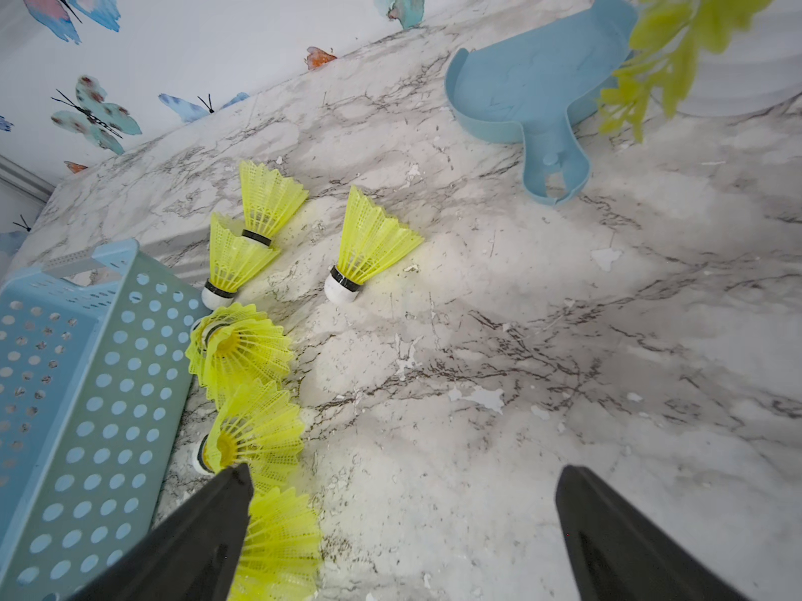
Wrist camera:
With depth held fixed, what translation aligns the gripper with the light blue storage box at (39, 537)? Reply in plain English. 0.205 m to the left and 0.113 m down, then it's aligned.
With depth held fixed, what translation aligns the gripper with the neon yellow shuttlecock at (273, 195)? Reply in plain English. 0.112 m to the left and 0.030 m up, then it's aligned.
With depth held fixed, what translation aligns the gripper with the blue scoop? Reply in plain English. 0.105 m to the right and 0.110 m up, then it's aligned.
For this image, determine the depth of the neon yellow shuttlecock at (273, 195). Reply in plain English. I'd say 0.306 m.
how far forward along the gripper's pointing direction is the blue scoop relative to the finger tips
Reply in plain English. The blue scoop is 0.261 m ahead.
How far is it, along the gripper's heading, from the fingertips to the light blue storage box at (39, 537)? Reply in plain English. Roughly 0.052 m ahead of the tips.
